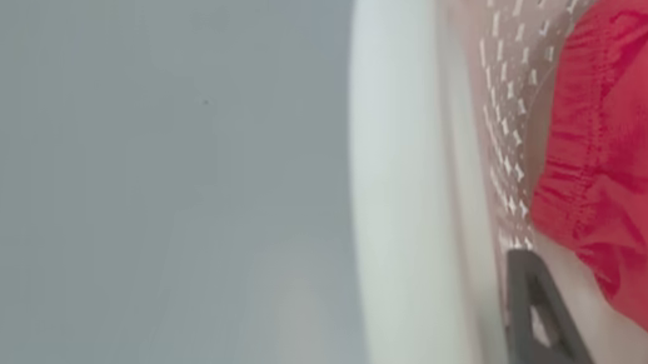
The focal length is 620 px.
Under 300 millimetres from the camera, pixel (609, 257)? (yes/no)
yes
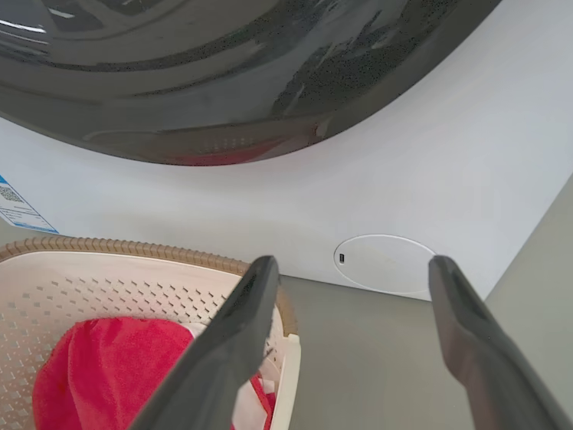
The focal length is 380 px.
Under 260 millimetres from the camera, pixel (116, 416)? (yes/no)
no
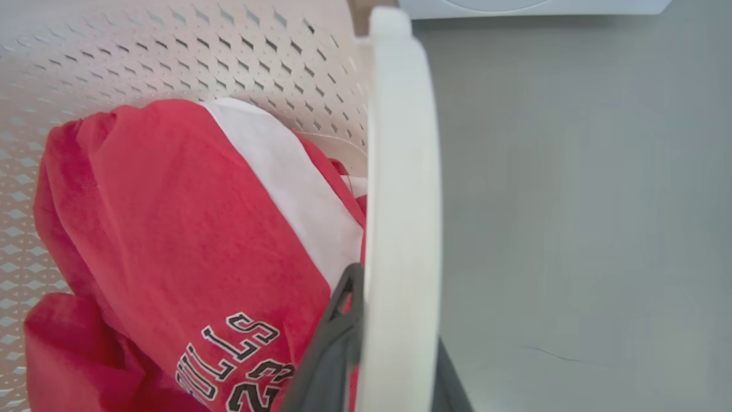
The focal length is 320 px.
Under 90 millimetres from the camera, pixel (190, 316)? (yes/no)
no
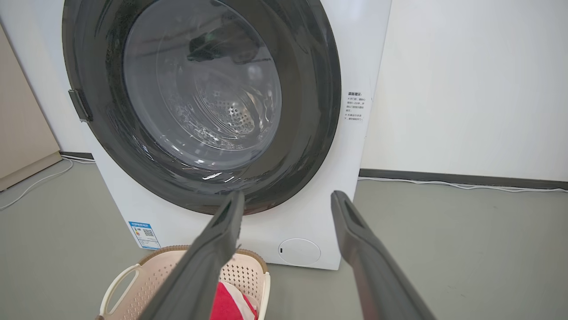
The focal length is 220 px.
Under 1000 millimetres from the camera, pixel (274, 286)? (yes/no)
yes
